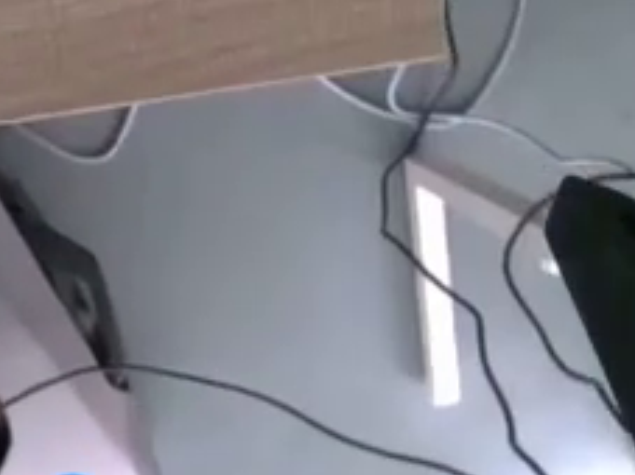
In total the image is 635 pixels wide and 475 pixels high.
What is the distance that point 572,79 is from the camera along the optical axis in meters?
1.243

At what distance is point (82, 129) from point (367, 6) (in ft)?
2.524

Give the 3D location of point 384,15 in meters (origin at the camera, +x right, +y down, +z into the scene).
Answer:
(0.024, -0.086, 0.369)

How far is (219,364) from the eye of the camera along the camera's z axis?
119.2 cm

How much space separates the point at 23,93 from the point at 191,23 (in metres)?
0.070

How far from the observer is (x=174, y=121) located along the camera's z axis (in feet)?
3.593

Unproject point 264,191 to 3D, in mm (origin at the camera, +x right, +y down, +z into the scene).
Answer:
(-69, -58, 1147)

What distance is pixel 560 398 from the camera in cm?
132.3

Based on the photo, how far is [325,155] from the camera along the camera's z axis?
3.800ft

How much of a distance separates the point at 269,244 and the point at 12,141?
13.59 inches

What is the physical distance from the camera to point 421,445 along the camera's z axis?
1.289 m

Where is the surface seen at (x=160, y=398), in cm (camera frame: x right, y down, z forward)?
(-20.6, 21.0, 118.5)

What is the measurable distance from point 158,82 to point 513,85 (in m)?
0.929

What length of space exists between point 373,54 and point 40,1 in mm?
130

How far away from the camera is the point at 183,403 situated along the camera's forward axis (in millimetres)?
1194

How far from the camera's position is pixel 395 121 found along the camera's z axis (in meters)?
1.175

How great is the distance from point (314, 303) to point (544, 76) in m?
0.400

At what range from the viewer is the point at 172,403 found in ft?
3.903
